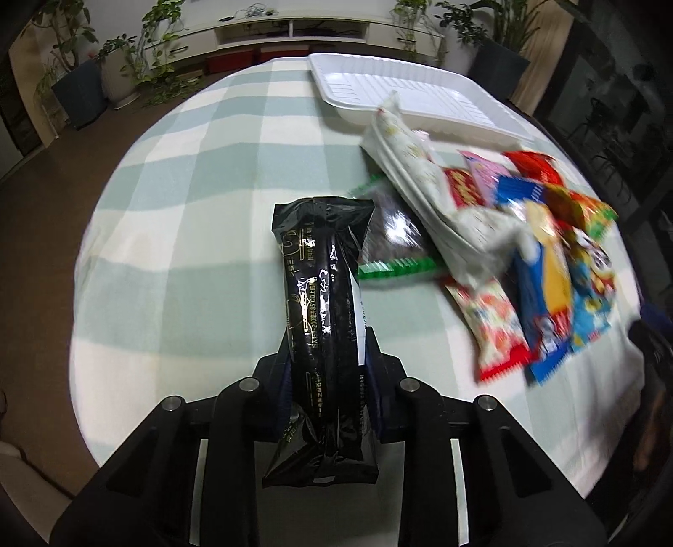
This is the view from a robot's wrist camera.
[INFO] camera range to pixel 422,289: 15.0 centimetres
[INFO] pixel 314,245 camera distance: 10.9 centimetres
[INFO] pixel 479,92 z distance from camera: 29.5 centimetres
